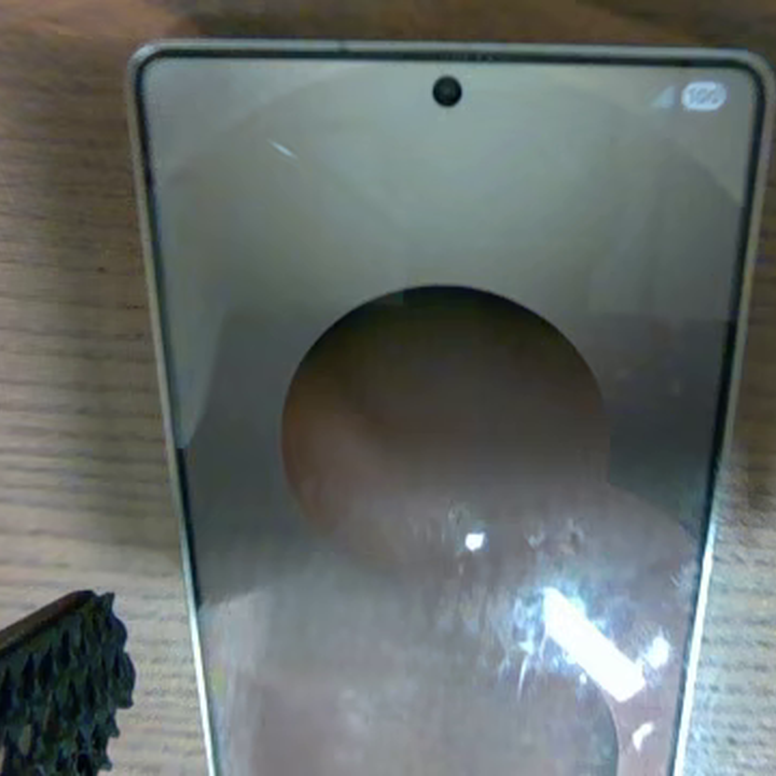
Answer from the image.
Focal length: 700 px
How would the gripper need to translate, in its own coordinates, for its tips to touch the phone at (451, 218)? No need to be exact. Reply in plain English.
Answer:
About 0 inches left, 2 inches up and 1 inch forward.
